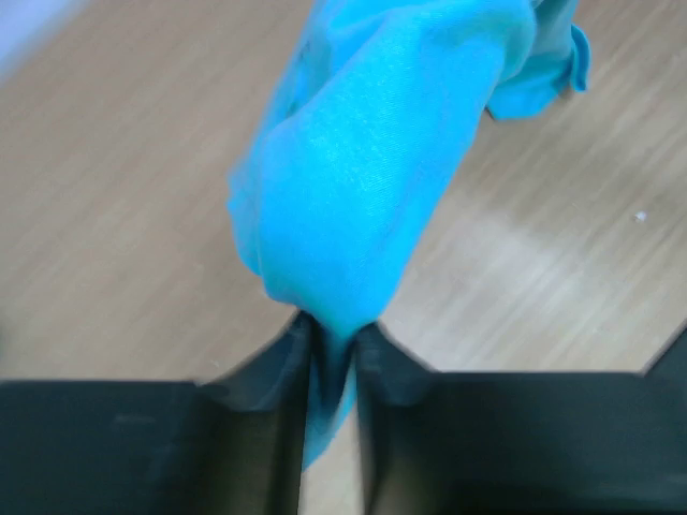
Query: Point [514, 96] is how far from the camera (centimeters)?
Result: about 40.7 cm
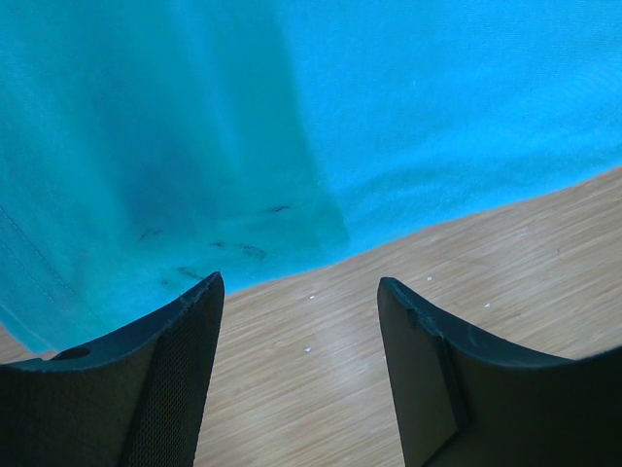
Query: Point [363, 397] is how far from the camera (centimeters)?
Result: about 25.8 cm
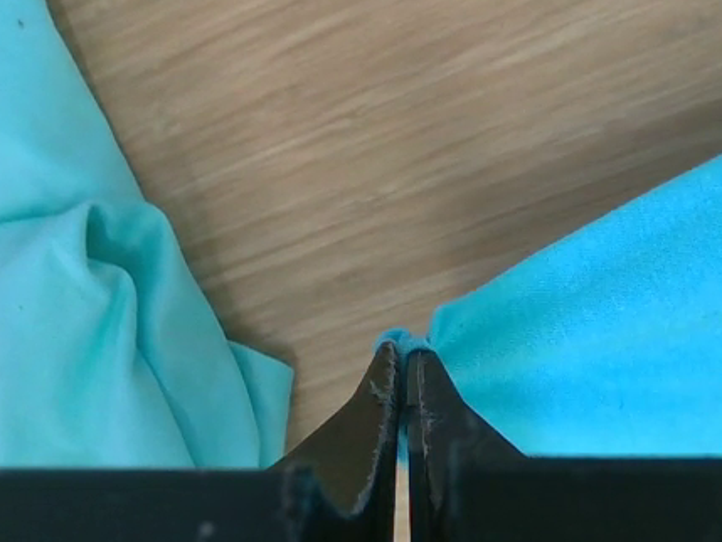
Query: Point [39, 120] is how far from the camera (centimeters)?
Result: about 23.5 cm
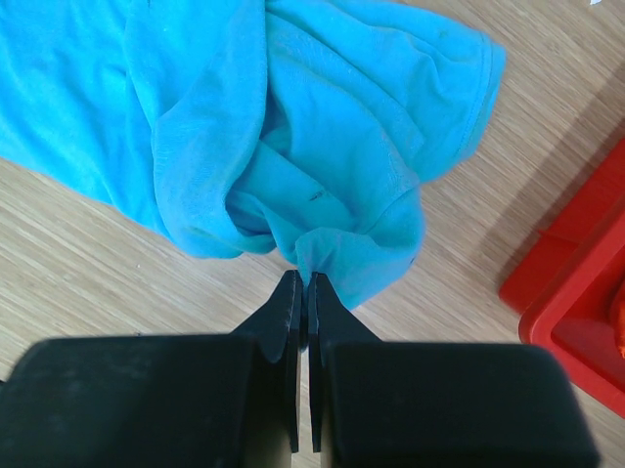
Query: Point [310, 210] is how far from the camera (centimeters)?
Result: about 26.2 cm
